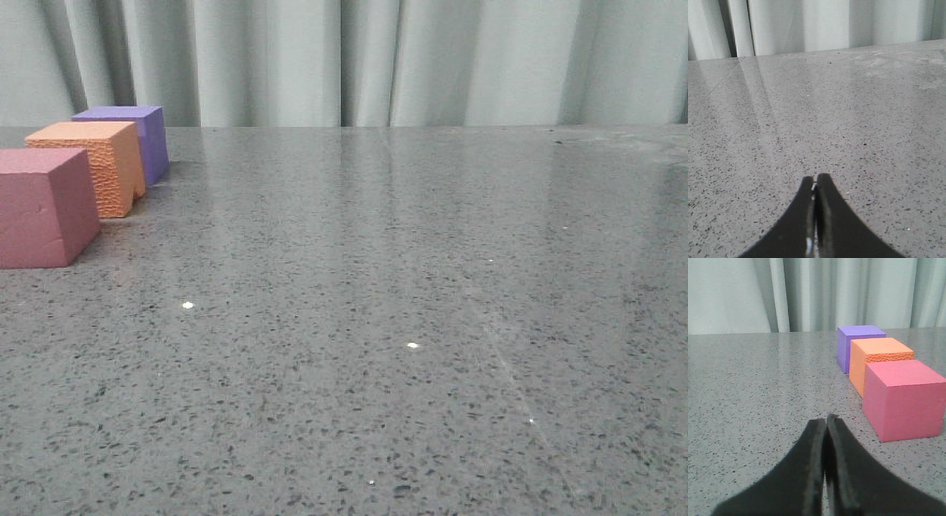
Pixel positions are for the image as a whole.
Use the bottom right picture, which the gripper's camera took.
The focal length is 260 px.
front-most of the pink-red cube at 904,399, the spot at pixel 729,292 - The pink-red cube at 904,399.
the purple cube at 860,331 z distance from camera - 39.3 centimeters.
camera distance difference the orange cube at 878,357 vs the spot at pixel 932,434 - 4.7 centimeters.
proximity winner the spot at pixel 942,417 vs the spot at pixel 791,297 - The spot at pixel 942,417.
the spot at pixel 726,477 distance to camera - 21.5 centimeters.
